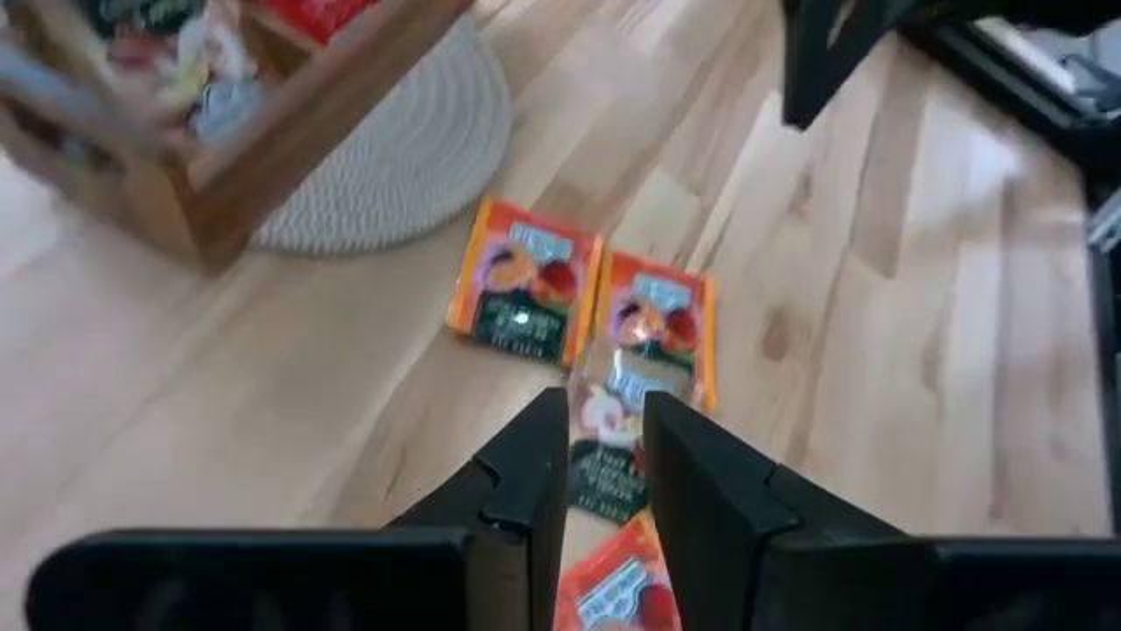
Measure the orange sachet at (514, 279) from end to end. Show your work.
Real size ≈ 6.4 cm
Opposite edges: (463, 263), (592, 304)
Apparent size = √((592 - 463)² + (304 - 263)²) = 135 px
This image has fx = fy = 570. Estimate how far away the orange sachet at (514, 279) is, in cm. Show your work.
Depth = focal length × real size / apparent size = 570 × 6.4 / 135 = 27.0 cm
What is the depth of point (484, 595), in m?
0.04
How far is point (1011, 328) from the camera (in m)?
0.40
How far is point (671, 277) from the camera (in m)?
0.30
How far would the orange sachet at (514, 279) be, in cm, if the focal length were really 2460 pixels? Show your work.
Depth = focal length × real size / apparent size = 2460 × 6.4 / 135 = 116.6 cm
